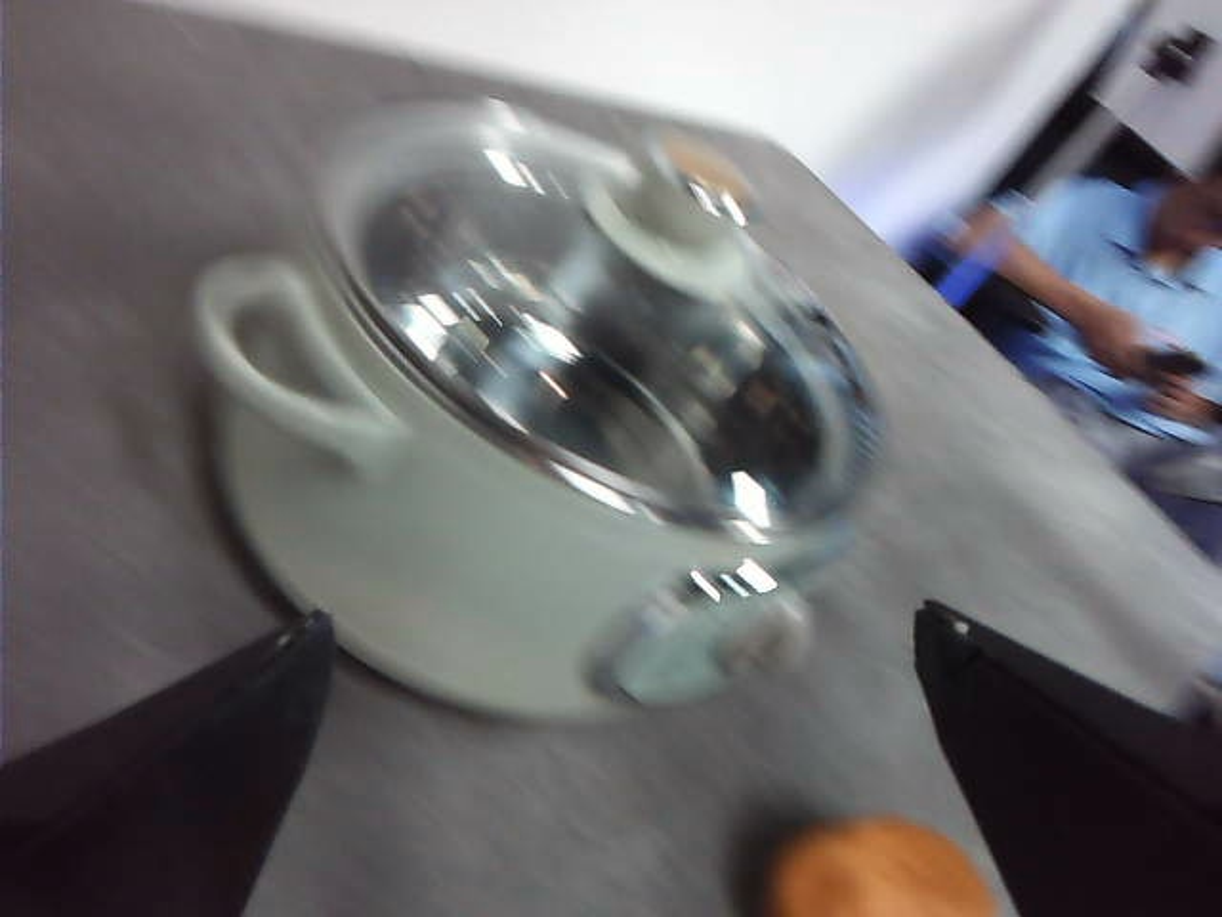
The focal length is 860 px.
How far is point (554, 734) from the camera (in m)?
0.35
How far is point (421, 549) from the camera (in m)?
0.27
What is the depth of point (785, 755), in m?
0.40
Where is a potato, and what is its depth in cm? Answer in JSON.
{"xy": [879, 872], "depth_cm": 31.9}
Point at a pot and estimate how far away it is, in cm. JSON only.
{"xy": [480, 514], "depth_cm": 25.2}
